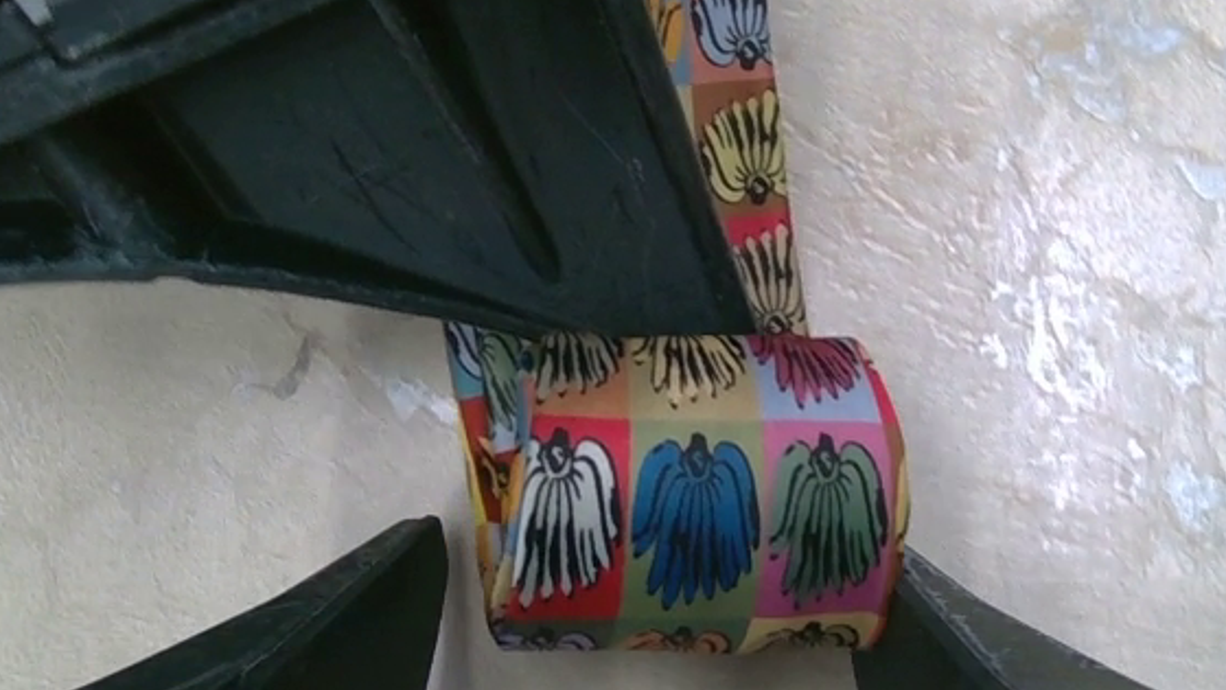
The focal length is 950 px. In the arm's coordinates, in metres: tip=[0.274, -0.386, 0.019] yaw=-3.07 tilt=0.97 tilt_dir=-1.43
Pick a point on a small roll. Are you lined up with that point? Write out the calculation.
Small roll: pixel (699, 483)
Spot straight below the gripper: (641, 543)
Offset right in the image: about 0.012 m
Offset up in the image: about 0.009 m
Image right, in the arm's axes = (cos(yaw), sin(yaw)) = (cos(-3.07), sin(-3.07)) = (-0.997, -0.072)
Image up, in the arm's axes = (-sin(yaw), cos(yaw)) = (0.072, -0.997)
Move = offset right * image right + offset up * image up = 0.012 * (-0.997, -0.072) + 0.009 * (0.072, -0.997) = (-0.011, -0.010) m
Target = tip + move = (0.274, -0.386) + (-0.011, -0.010) = (0.263, -0.396) m
Length of the move = sqrt((-0.011)^2 + (-0.010)^2) = 0.015 m
Lined up (within 0.02 m)? 0.015 < 0.02, so yes
